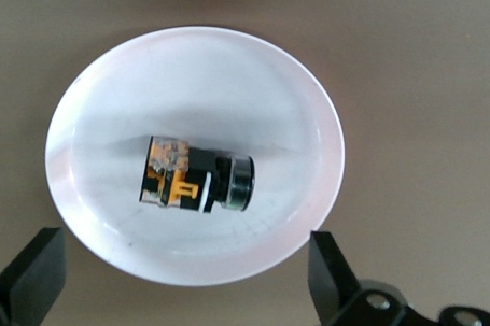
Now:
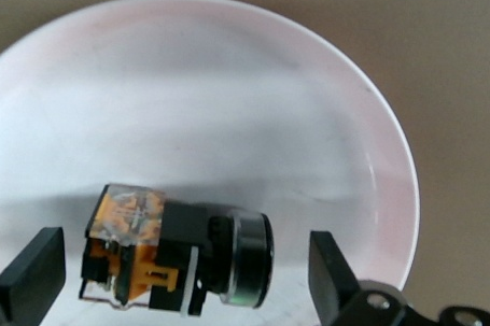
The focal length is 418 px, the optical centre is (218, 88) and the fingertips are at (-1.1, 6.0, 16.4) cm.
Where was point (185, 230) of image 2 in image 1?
[202, 164]
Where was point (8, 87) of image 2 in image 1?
[95, 76]
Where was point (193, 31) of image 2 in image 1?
[210, 46]
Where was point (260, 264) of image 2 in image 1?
[246, 186]
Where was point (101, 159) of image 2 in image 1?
[148, 120]
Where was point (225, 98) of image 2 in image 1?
[228, 85]
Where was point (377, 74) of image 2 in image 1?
[324, 76]
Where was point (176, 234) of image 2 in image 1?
[197, 165]
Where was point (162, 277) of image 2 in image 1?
[188, 189]
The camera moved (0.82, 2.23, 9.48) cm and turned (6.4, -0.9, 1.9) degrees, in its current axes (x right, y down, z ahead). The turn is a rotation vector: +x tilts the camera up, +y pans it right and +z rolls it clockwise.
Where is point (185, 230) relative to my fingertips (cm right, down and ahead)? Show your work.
Same point in image 1: (202, 164)
Lens distortion: small
With the camera's turn undone = (202, 164) rotated by (-6.4, 0.9, -1.9) degrees = (212, 214)
Shift in x = 212 - 185 = 27 px
Pixels from centre = 212 - 218 = -6 px
Depth = (focal length · move right - pixels from centre · move ahead) / shift = (418 · 0.82 - (-6) · 9.48) / 27 = (342.76 - (-56.88)) / 27 = 399.64 / 27 = 14.8 cm
Right of the camera = (x - centre x) · depth / focal length = (185 - 218) · 14.8 / 418 = -1.2 cm
Down from the camera = (y - centre y) · depth / focal length = (230 - 88) · 14.8 / 418 = 5.0 cm
Offset = (right, down, depth) - fingertips = (-1.2, 5.0, 14.8) - (-1.1, 6.0, 16.4) = (-0.1, -1.0, -1.6) cm
Would the fingertips close on that exact spot? maybe
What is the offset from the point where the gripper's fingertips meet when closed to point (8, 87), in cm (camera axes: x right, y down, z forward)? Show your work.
Same point in image 1: (95, 76)
Lens distortion: small
With the camera's turn undone = (95, 76) rotated by (-6.4, 0.9, -1.9) degrees = (102, 127)
Shift in x = 102 - 8 = 94 px
Pixels from centre = 102 - 218 = -116 px
Depth = (focal length · move right - pixels from centre · move ahead) / shift = (418 · 0.82 - (-116) · 9.48) / 94 = (342.76 - (-1099.68)) / 94 = 1442.44 / 94 = 15.3 cm
Right of the camera = (x - centre x) · depth / focal length = (8 - 218) · 15.3 / 418 = -7.7 cm
Down from the camera = (y - centre y) · depth / focal length = (87 - 88) · 15.3 / 418 = 0.0 cm
Offset = (right, down, depth) - fingertips = (-7.7, 0.0, 15.3) - (-1.1, 6.0, 16.4) = (-6.6, -6.0, -1.1) cm
Would the fingertips close on that exact spot? no
